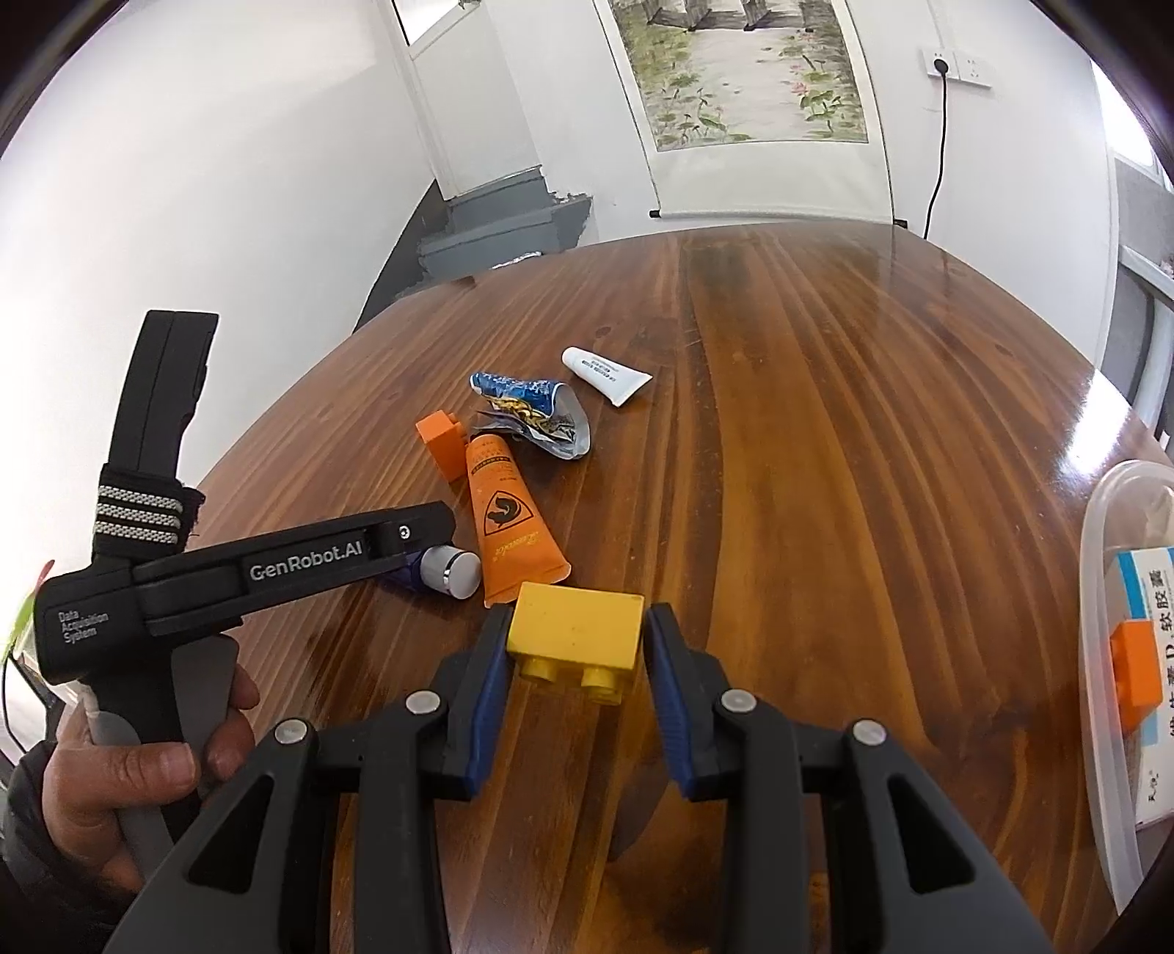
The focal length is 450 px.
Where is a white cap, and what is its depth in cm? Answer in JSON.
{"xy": [450, 571], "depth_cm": 18.1}
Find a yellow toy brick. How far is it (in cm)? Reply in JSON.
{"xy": [580, 637], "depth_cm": 10.4}
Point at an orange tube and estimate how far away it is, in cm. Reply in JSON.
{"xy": [519, 551], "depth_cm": 18.7}
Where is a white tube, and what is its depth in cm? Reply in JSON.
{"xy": [617, 382], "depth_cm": 27.1}
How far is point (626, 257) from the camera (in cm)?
56.3
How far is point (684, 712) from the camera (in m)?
0.075
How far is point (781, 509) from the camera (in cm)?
18.0
